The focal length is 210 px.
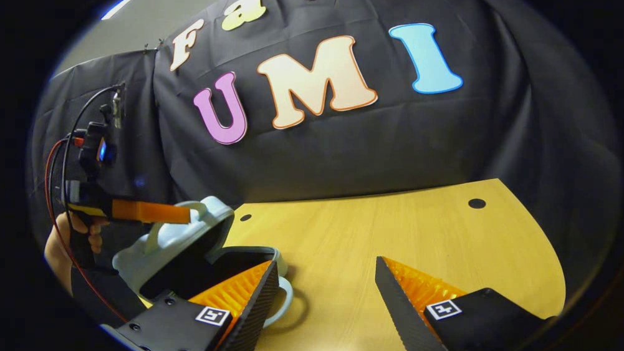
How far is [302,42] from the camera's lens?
56.0 cm

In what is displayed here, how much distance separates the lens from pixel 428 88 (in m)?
0.492

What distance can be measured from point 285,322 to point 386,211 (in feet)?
1.525

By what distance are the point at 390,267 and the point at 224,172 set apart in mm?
882

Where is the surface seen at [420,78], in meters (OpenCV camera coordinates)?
(0.332, -0.348, 0.490)

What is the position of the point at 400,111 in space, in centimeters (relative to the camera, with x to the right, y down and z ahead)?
(27.3, -22.7, 55.3)

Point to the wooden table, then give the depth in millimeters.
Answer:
(399,229), 492 millimeters

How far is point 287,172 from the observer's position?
763 millimetres

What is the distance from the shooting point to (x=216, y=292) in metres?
0.088

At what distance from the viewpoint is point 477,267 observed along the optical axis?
0.270m

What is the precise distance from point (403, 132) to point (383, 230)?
0.349 meters

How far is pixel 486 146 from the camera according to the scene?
495 mm

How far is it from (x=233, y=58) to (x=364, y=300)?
0.984 m

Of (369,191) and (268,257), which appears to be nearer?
(268,257)

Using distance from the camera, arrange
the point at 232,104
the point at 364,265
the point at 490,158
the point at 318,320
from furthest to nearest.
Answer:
the point at 232,104 → the point at 490,158 → the point at 364,265 → the point at 318,320

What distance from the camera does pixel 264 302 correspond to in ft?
0.321

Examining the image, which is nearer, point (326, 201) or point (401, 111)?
point (401, 111)

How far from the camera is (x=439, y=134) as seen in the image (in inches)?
21.17

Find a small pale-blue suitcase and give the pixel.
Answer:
(174, 245)
